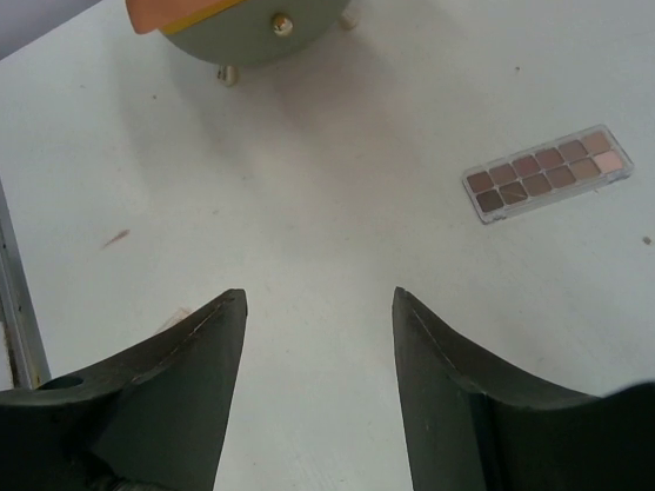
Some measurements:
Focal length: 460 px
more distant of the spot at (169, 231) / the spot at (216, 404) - the spot at (169, 231)
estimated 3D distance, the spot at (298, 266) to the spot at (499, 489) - 13.9 in
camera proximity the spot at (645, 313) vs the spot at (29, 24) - the spot at (645, 313)
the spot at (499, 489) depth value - 2.4 in
